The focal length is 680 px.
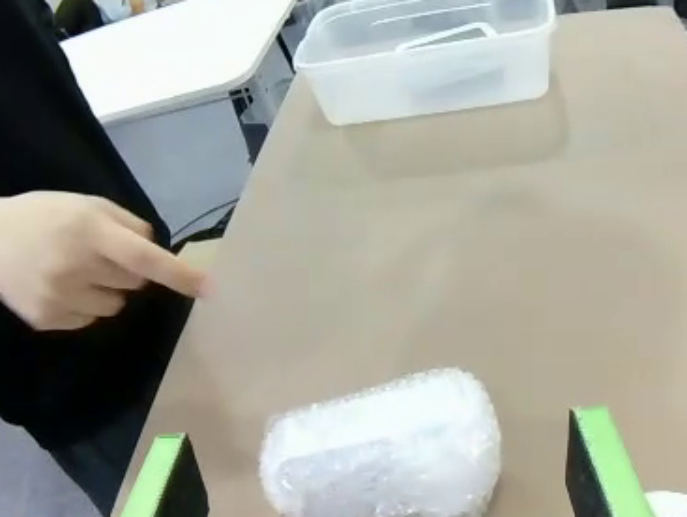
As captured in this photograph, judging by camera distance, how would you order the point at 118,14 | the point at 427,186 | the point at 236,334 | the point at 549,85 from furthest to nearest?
the point at 118,14, the point at 549,85, the point at 427,186, the point at 236,334

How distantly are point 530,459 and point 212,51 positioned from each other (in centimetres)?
102.6

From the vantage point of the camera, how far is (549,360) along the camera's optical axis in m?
0.518

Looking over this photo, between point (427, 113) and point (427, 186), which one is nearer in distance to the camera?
point (427, 186)

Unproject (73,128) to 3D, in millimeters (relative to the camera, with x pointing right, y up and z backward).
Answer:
(-286, 136, -674)

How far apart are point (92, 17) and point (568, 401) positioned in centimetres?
461.2

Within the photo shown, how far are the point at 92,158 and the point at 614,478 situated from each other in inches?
26.73

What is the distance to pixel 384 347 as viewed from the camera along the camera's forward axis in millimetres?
577

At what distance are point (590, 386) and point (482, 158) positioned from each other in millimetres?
332

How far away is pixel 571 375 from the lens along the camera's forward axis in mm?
501

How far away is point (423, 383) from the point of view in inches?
17.36

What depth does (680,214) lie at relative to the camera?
593 millimetres

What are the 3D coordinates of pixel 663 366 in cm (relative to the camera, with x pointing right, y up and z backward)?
(24.6, -8.4, -48.0)

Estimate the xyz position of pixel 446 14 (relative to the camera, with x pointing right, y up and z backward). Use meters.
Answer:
(0.147, 0.353, -0.931)

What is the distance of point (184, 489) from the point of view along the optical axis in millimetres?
136

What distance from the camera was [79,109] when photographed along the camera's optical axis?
678mm

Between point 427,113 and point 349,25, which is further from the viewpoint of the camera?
point 349,25

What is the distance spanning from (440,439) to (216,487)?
0.208 meters

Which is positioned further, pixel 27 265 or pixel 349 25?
pixel 349 25

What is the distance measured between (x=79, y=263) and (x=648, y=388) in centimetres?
40.9

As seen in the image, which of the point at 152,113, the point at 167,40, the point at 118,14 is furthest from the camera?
the point at 118,14

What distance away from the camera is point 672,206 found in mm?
604

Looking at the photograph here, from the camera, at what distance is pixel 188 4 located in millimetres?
1563
